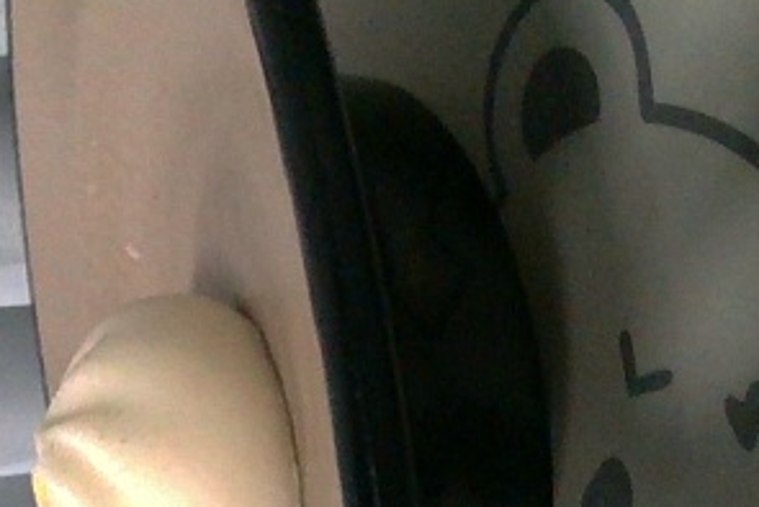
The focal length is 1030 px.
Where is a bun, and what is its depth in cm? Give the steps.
Pixel: (176, 464)
Opposite edges: (35, 490), (298, 457)
Size in pixels = √((298 − 35)² + (490 − 457)²) = 265 px
Physical size ≈ 4.3 cm
Depth = focal length × physical size ÷ size in pixels = 1030 × 4.3 ÷ 265 = 16.7 cm
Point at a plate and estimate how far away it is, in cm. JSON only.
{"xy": [117, 99], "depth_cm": 20.1}
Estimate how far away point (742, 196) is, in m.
0.108
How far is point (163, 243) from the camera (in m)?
0.209
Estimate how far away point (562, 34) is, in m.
0.135
